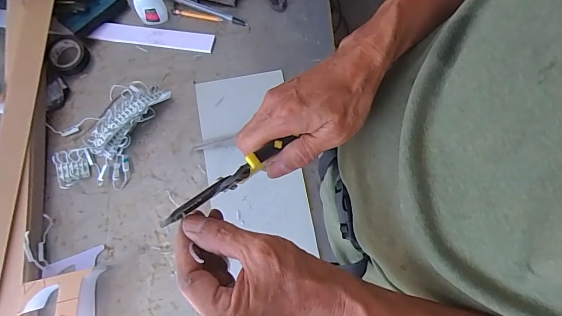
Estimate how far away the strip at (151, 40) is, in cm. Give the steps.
Edges: (95, 30), (213, 44)
True size across the line of sight ~ 19.3 cm
Apparent size = sqrt((213 - 95)**2 + (44 - 30)**2) = 119 px
Focal length ~ 370 px
Depth = focal length * true size / apparent size = 370 * 19.3 / 119 = 60.0 cm
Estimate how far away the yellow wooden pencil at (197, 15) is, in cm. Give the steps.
Edges: (172, 10), (223, 19)
True size across the line of sight ~ 8.5 cm
Apparent size = sqrt((223 - 172)**2 + (19 - 10)**2) = 52 px
Depth = focal length * true size / apparent size = 370 * 8.5 / 52 = 60.5 cm
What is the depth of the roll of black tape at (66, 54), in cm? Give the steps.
Edges: (47, 56), (90, 56)
True size across the line of sight ~ 6.8 cm
Apparent size = 90 - 47 = 43 px
Depth = focal length * true size / apparent size = 370 * 6.8 / 43 = 58.5 cm
